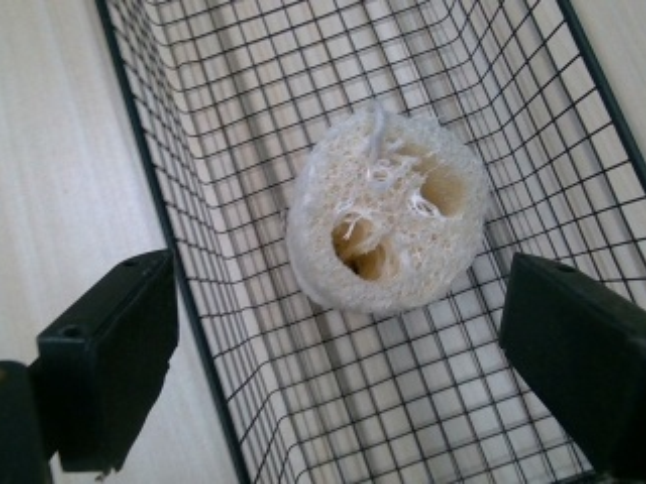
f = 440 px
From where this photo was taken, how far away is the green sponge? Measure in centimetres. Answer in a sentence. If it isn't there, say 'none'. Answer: none
